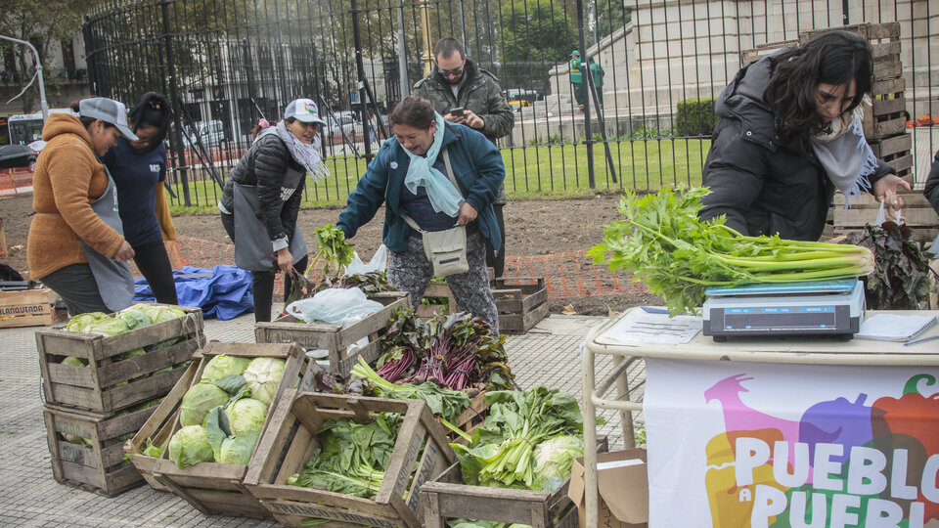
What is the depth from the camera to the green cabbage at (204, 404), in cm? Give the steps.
Edges: (180, 426), (222, 389)
Actual size across the view ≈ 26.6 cm
Size in pixels = sqrt((222 - 180)^2 + (426 - 389)^2) = 56 px
Focal length ≈ 820 px
Depth = focal length * actual size / size in pixels = 820 * 26.6 / 56 = 389.5 cm
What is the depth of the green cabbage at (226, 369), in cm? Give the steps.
Edges: (201, 376), (251, 359)
Actual size across the view ≈ 26.4 cm
Size in pixels = sqrt((251 - 201)^2 + (376 - 359)^2) = 53 px
Depth = focal length * actual size / size in pixels = 820 * 26.4 / 53 = 408.5 cm
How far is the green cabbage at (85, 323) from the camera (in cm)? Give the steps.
Edges: (67, 330), (103, 312)
Actual size across the view ≈ 21.8 cm
Size in pixels = sqrt((103 - 67)^2 + (330 - 312)^2) = 40 px
Depth = focal length * actual size / size in pixels = 820 * 21.8 / 40 = 446.9 cm
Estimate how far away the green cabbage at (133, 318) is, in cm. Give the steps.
Edges: (116, 318), (143, 309)
Actual size across the view ≈ 15.2 cm
Size in pixels = sqrt((143 - 116)^2 + (318 - 309)^2) = 28 px
Depth = focal length * actual size / size in pixels = 820 * 15.2 / 28 = 445.1 cm
